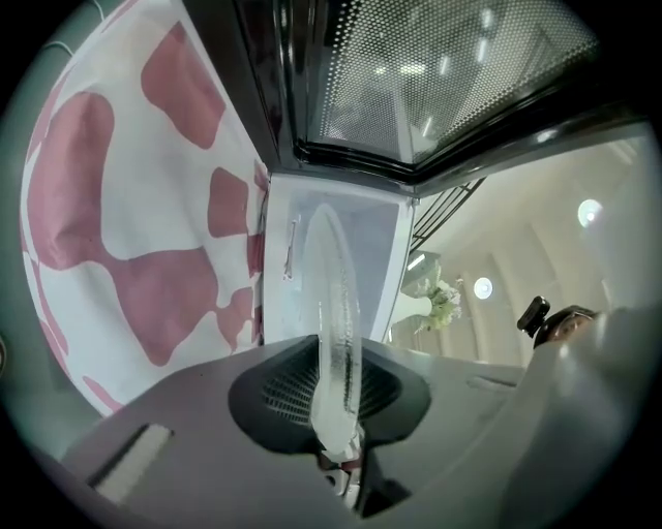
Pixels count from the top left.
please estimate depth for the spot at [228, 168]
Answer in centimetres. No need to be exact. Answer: Around 11 cm.
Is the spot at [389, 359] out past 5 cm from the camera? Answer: Yes.
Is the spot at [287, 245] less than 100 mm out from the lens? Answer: No.
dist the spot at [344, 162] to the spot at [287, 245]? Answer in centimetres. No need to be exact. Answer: Around 14 cm.
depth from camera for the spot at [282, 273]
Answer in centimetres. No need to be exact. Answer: Around 25 cm.
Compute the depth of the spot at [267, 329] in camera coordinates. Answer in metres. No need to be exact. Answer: Around 0.27 m.
